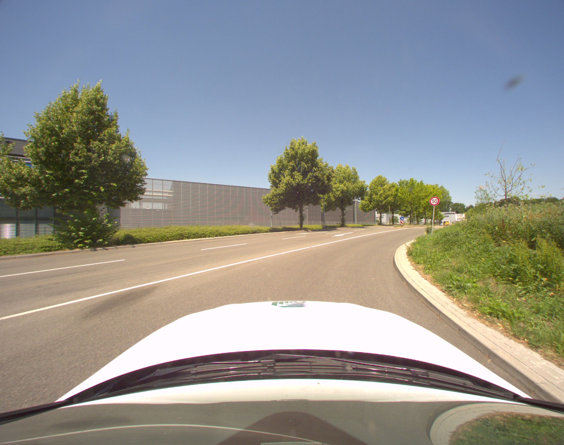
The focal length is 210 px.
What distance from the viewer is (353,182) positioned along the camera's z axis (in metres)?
30.9

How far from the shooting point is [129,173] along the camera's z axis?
1201cm

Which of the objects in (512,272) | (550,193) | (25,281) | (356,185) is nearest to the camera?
(512,272)

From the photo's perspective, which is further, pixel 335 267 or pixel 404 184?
pixel 404 184

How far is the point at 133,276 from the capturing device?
5.77m

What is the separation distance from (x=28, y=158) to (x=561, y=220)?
1823 centimetres

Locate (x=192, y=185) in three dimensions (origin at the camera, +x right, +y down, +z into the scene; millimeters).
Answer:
(-14404, -5410, 32608)

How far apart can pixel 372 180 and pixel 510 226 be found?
38146 mm

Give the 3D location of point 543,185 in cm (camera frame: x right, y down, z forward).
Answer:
(1180, -161, 967)

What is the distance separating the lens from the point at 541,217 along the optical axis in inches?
220

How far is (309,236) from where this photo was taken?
16.9m

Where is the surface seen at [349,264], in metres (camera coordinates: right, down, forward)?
(2.13, 1.43, 7.10)

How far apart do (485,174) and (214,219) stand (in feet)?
105

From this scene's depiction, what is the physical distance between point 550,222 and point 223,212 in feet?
112

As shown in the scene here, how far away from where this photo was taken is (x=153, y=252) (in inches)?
382

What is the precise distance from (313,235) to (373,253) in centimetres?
852

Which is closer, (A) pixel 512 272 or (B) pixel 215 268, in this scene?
(A) pixel 512 272

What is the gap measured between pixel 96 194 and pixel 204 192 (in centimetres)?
2384

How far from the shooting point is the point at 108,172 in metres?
11.3

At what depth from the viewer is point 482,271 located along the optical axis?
4854 millimetres

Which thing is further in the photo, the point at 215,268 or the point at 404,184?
the point at 404,184

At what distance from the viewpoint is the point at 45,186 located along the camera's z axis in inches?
372

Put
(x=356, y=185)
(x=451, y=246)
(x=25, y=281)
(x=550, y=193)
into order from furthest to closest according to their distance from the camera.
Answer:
1. (x=356, y=185)
2. (x=550, y=193)
3. (x=451, y=246)
4. (x=25, y=281)
